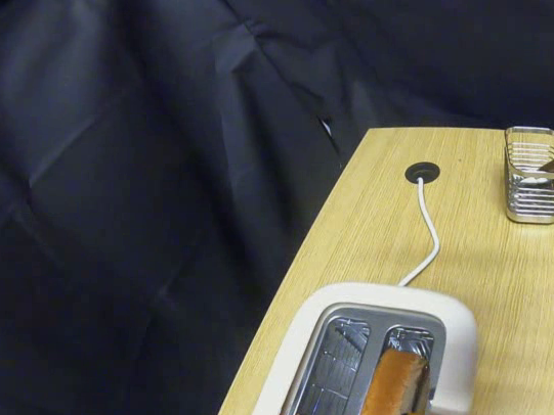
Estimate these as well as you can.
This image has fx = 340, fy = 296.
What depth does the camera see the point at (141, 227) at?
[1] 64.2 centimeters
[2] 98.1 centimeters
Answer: 1
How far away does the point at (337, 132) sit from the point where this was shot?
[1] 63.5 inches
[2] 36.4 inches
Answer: 2
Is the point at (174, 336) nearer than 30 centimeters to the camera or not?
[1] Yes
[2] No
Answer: 2
